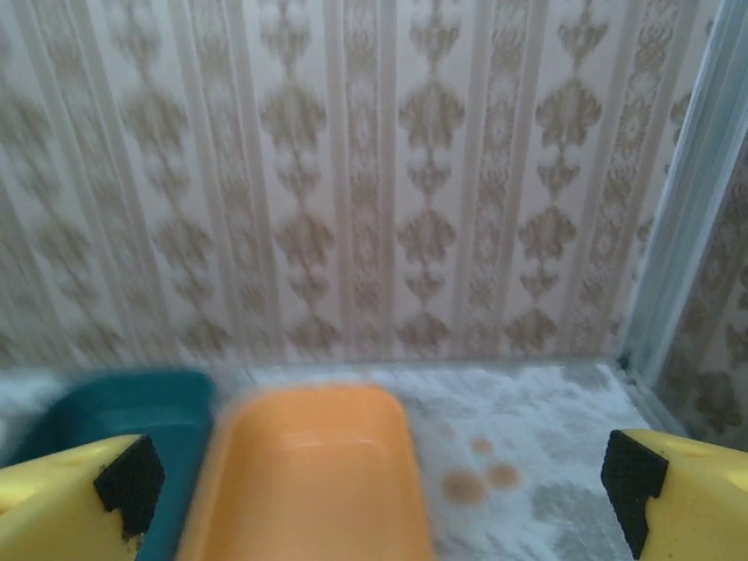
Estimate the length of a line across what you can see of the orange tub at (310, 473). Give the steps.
Physical size ≈ 17.8 cm
Edges: (201, 473), (417, 473)
Size in the image = 417 - 201 = 216 px
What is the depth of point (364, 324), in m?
0.584
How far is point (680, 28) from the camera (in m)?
0.425
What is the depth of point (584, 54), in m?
0.436
